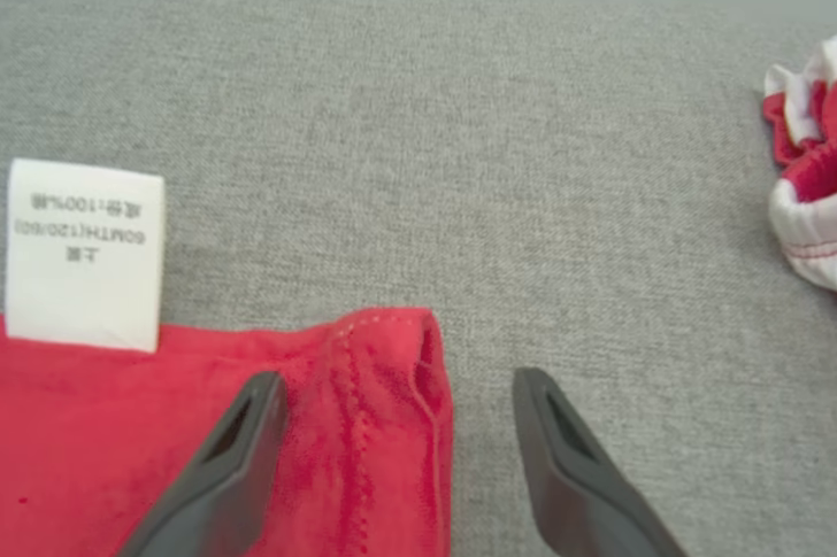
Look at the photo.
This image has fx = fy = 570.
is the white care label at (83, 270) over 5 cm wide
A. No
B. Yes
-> A. No
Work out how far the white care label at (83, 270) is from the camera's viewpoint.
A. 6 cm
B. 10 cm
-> B. 10 cm
